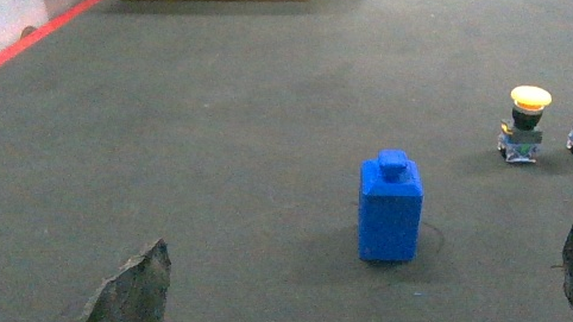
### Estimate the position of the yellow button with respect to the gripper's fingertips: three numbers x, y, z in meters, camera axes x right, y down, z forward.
(0.203, -0.072, 0.384)

